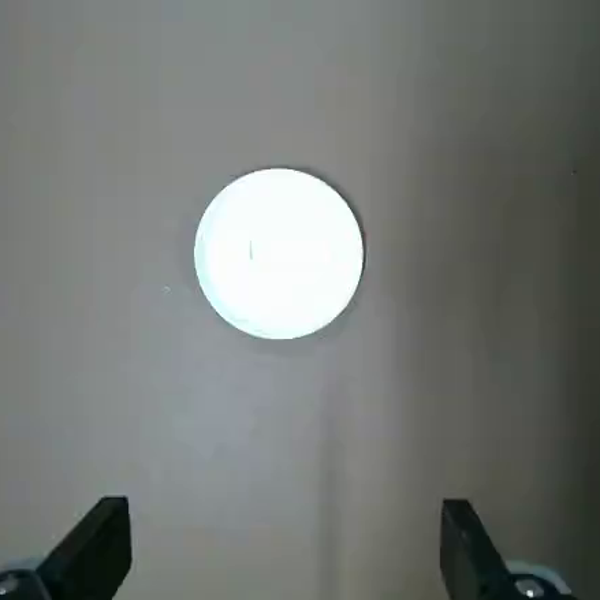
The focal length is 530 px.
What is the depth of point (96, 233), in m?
0.597
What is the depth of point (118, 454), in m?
0.627
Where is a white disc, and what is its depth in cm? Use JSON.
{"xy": [279, 239], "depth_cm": 58.9}
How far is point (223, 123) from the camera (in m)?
0.580
